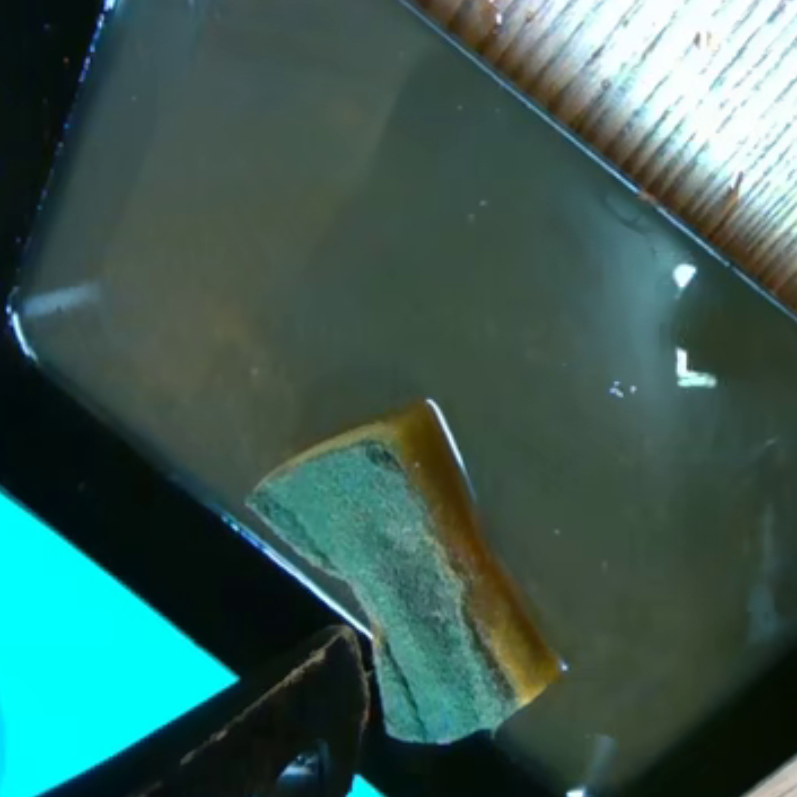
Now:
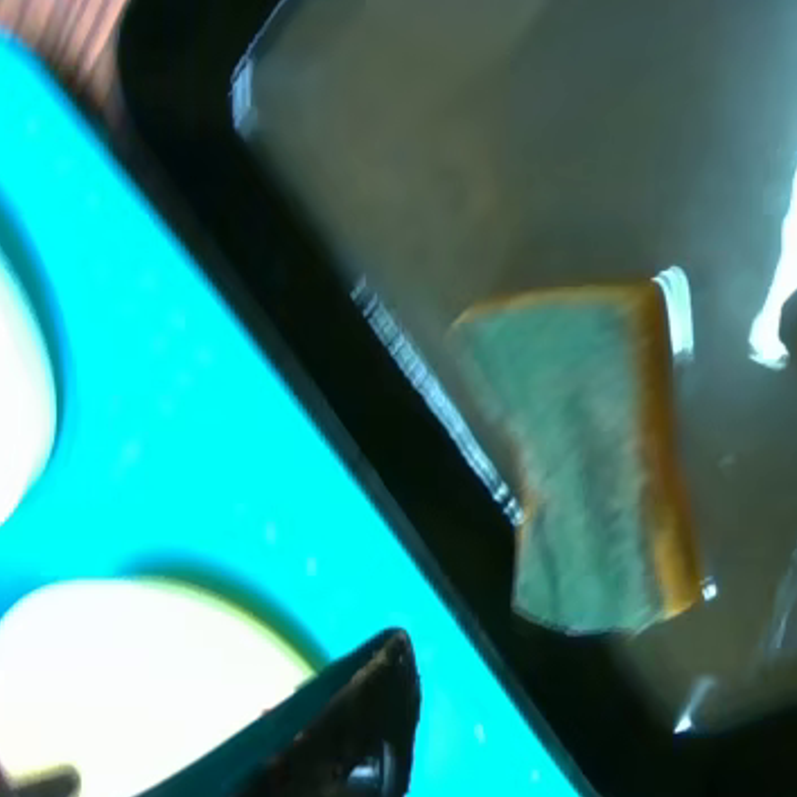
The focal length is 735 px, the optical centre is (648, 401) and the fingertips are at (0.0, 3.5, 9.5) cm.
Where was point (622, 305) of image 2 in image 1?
[384, 439]
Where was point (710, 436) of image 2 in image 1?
[515, 527]
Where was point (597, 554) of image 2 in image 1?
[438, 666]
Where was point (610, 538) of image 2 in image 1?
[446, 648]
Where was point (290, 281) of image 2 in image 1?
[100, 485]
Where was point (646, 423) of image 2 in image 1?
[446, 533]
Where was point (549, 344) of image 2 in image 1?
[334, 487]
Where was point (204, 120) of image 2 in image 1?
out of view
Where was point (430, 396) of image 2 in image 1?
[272, 556]
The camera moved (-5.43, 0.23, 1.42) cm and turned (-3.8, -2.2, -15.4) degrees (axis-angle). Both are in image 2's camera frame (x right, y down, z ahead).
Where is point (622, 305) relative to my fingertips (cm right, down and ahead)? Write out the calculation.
Same point in image 1: (384, 439)
Lens distortion: small
With the camera's turn undone = (384, 439) rotated by (3.8, 2.2, 15.4) degrees = (421, 324)
Disparity in x = 421 - 622 = -201 px
Pixels from centre = 421 - 648 = -227 px
Depth = (focal length · move right - pixels from centre · move ahead) / disparity = (735 · (-5.43) - (-227) · 1.42) / (-201) = (-3991.05 - (-322.34)) / (-201) = -3668.71 / (-201) = 18.3 cm
Right of the camera = (x - centre x) · depth / focal length = (622 - 648) · 18.3 / 735 = -0.6 cm
Down from the camera = (y - centre y) · depth / focal length = (305 - 401) · 18.3 / 735 = -2.4 cm
Offset = (right, down, depth) - fingertips = (-0.6, -2.4, 18.3) - (0.0, 3.5, 9.5) = (-0.6, -5.9, 8.8) cm
Is that point where the fingertips would close? no
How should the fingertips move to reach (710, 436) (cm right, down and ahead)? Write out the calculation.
Same point in image 1: (515, 527)
Lens distortion: small
With the camera's turn undone = (515, 527) rotated by (3.8, 2.2, 15.4) degrees = (523, 442)
Disparity in x = 523 - 710 = -187 px
Pixels from centre = 523 - 648 = -125 px
Depth = (focal length · move right - pixels from centre · move ahead) / disparity = (735 · (-5.43) - (-125) · 1.42) / (-187) = (-3991.05 - (-177.5)) / (-187) = -3813.55 / (-187) = 20.4 cm
Right of the camera = (x - centre x) · depth / focal length = (710 - 648) · 20.4 / 735 = 1.7 cm
Down from the camera = (y - centre y) · depth / focal length = (436 - 401) · 20.4 / 735 = 1.0 cm
Offset = (right, down, depth) - fingertips = (1.7, 1.0, 20.4) - (0.0, 3.5, 9.5) = (1.7, -2.5, 10.9) cm
Is that point where the fingertips would close? no
